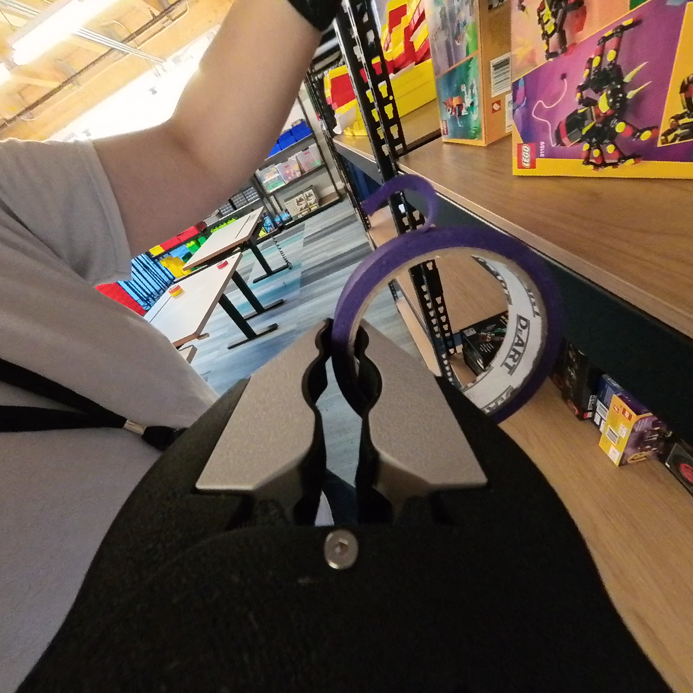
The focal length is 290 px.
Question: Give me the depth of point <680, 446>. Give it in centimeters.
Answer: Estimated at 43.1 centimeters.

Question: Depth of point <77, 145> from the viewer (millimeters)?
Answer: Roughly 267 millimeters from the viewpoint.

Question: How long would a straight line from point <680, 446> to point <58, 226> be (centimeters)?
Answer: I get 81.8 centimeters.

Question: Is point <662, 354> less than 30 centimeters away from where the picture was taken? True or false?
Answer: true

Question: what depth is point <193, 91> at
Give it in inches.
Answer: That's 10.9 inches.

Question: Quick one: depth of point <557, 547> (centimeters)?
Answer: It's 5.4 centimeters away.

